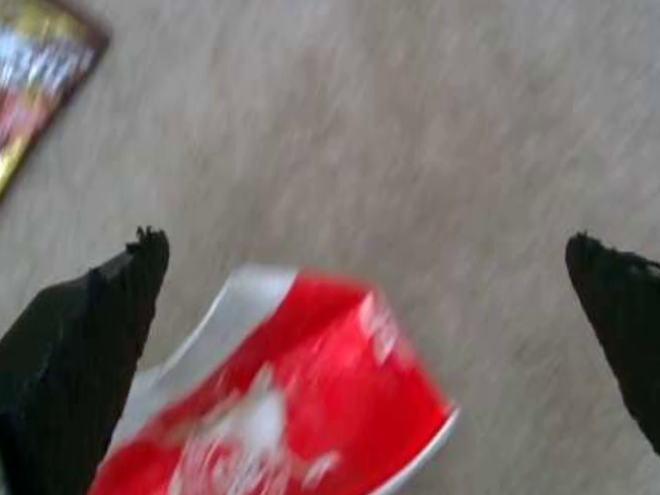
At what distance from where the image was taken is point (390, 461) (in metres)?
0.186

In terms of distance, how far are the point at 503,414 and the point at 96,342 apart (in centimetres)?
17.5

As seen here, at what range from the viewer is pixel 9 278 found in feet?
0.759

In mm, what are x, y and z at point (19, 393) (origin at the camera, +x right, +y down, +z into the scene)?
(-41, 15, 65)

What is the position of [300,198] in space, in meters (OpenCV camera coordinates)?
(-0.014, -0.018, 0.240)

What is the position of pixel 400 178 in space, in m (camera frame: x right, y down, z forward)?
(0.035, -0.025, 0.242)

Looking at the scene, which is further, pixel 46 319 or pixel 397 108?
pixel 397 108

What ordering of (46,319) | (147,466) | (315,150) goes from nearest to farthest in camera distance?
(46,319), (147,466), (315,150)

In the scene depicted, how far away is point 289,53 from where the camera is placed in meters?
0.264

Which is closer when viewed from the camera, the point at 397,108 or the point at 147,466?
the point at 147,466

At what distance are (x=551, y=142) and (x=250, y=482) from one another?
0.187m

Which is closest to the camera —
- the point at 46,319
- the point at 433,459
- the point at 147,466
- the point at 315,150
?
the point at 46,319

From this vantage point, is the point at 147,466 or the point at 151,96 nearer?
the point at 147,466

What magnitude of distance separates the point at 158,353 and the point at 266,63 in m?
0.125

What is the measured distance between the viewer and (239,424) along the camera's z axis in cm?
16.8

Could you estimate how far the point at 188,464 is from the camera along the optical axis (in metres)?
0.164

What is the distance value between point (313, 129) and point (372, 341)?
10.2 centimetres

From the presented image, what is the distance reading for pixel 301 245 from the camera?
0.766 ft

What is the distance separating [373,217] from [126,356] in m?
0.156

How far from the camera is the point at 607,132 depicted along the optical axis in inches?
9.72

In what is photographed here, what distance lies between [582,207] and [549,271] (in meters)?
0.032

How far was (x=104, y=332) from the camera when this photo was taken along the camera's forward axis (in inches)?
3.41

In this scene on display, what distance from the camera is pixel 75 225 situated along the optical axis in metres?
0.238
